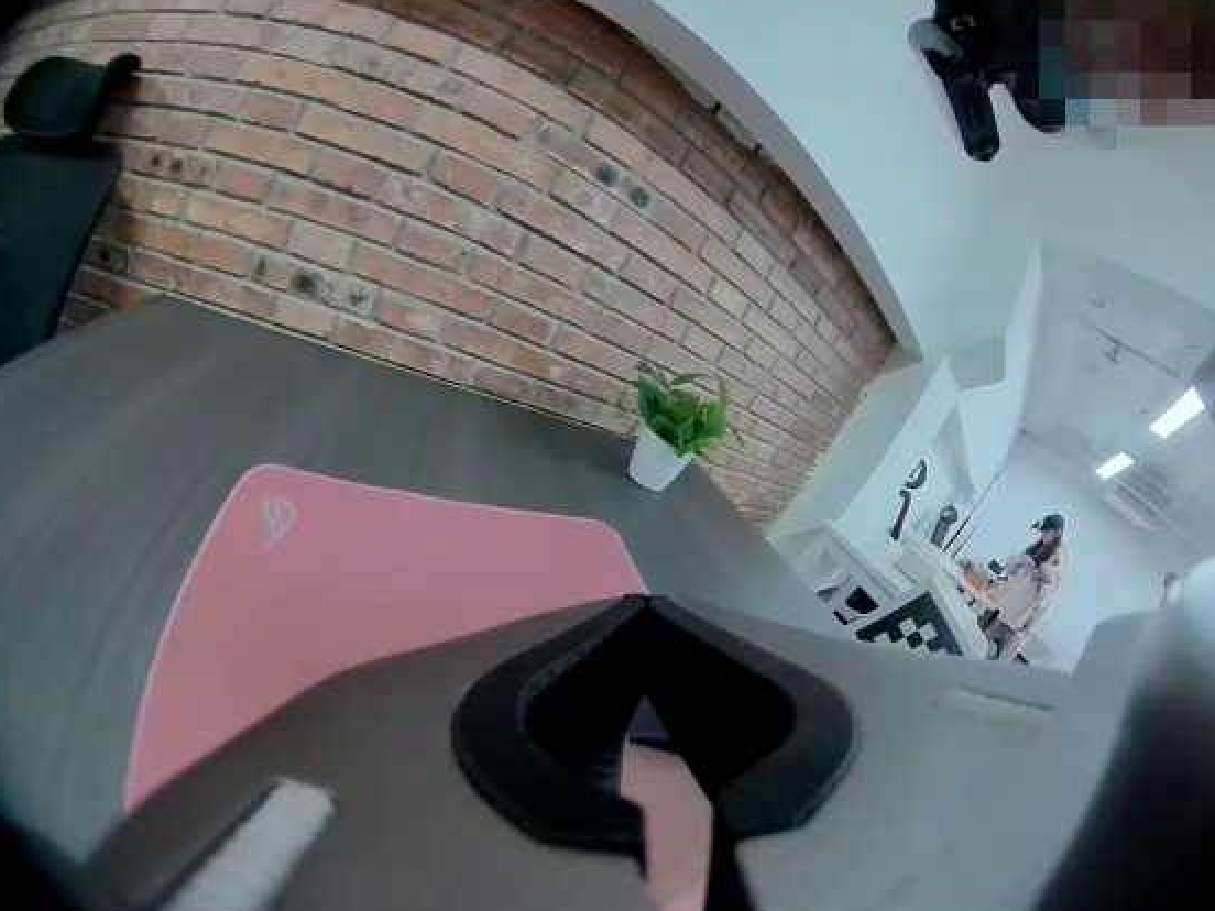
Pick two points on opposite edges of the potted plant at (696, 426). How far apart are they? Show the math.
True size ≈ 14.3 cm
Opposite edges: (644, 425), (730, 428)
Size in pixels = √((730 − 644)² + (428 − 425)²) = 86 px
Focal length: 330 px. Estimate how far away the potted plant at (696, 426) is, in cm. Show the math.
Distance from the camera = focal length × true size / size in pixels = 330 × 14.3 / 86 = 54.9 cm
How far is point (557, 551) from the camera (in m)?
0.335
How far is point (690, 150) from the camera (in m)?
0.493
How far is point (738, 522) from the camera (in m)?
0.650
